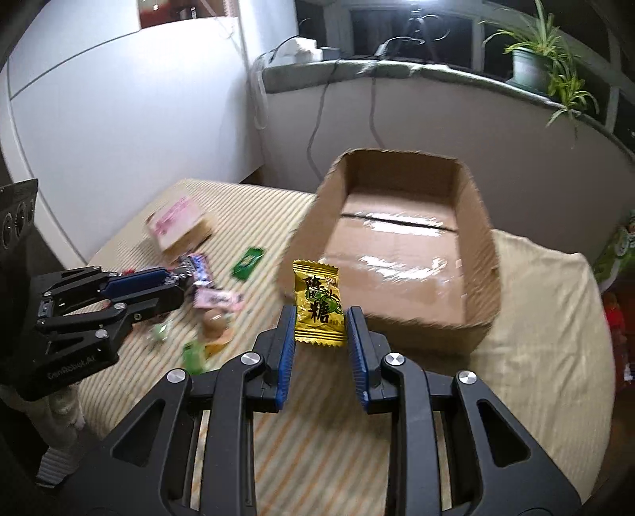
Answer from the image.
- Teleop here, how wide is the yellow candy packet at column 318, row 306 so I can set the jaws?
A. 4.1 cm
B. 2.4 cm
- B.
